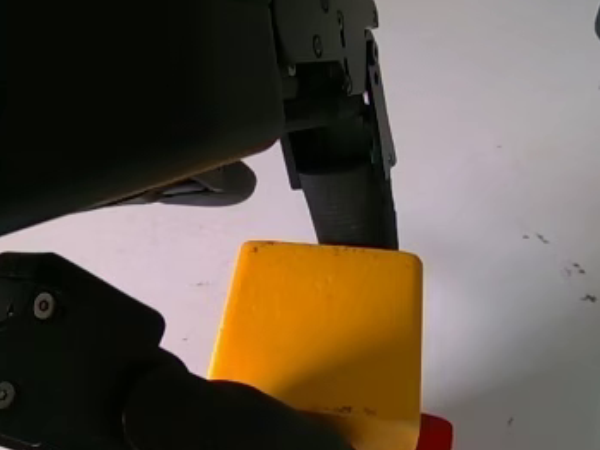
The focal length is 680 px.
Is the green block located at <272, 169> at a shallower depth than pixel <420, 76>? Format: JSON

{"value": null}

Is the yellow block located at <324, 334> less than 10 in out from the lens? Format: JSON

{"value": true}

